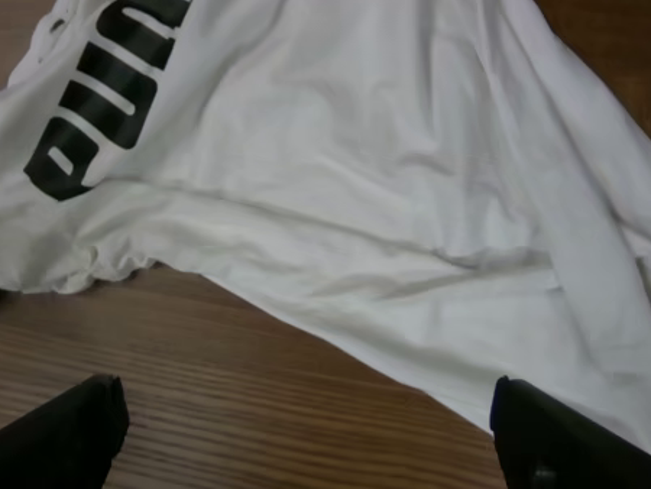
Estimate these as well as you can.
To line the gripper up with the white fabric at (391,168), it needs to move 53 millimetres right.
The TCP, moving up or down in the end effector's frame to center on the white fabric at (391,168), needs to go 23 millimetres down.
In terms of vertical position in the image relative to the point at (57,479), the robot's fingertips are further up.
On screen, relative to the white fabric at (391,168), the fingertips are lower.
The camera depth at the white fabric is 311 millimetres.
